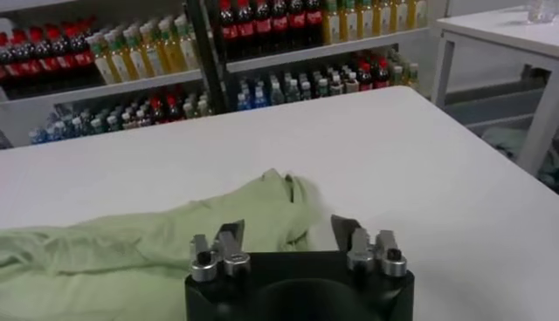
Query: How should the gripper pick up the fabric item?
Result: It should pinch a raised fold gently and lift slowly so that the fabric does not snag or slip.
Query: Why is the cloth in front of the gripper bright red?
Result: It is not red; it is pale green.
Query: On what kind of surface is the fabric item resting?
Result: A white tabletop.
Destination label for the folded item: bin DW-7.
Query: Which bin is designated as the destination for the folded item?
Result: Bin DW-7.
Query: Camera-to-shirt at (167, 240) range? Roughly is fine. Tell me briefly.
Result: Depth: 339 millimeters.
